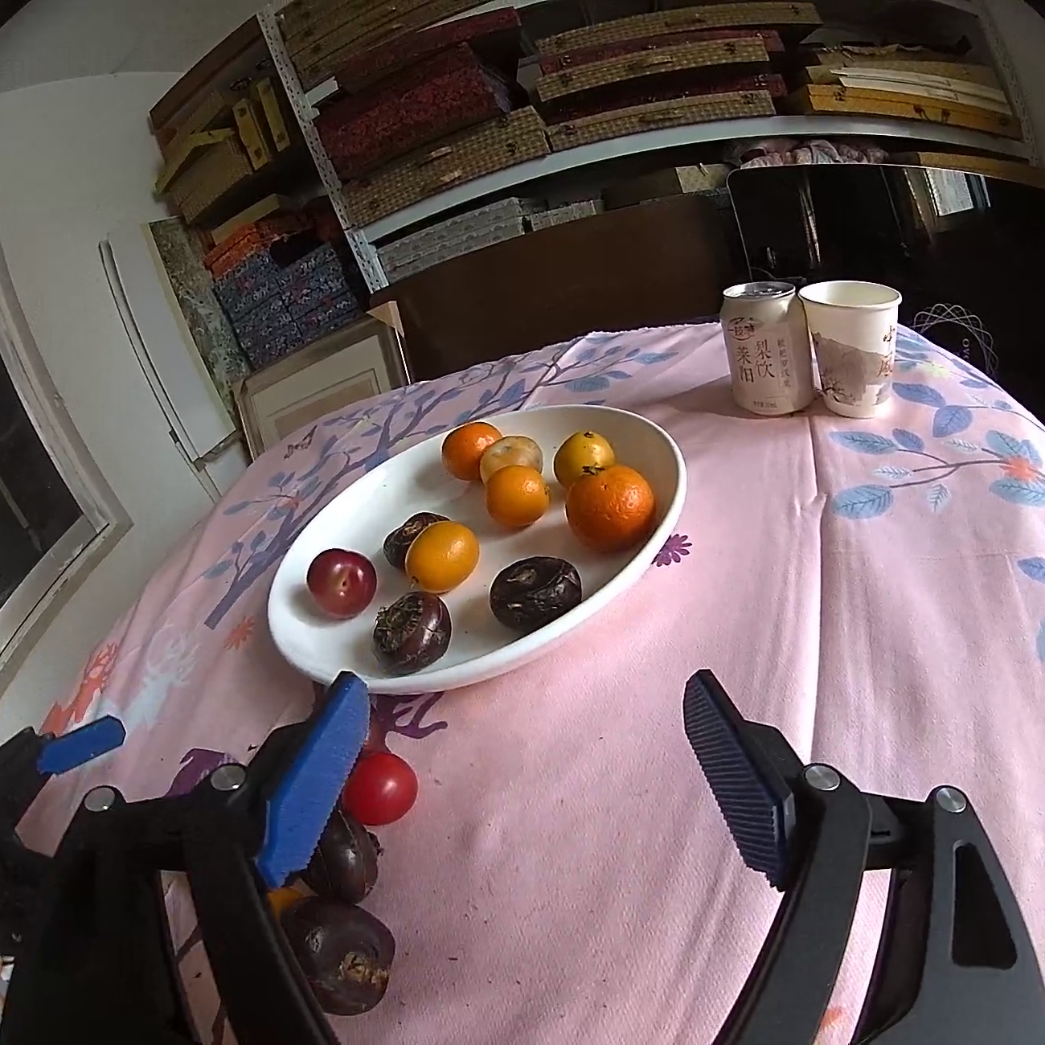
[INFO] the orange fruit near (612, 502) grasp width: 4.4 cm
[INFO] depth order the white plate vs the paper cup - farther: the white plate
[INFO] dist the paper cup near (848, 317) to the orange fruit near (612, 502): 19.9 cm
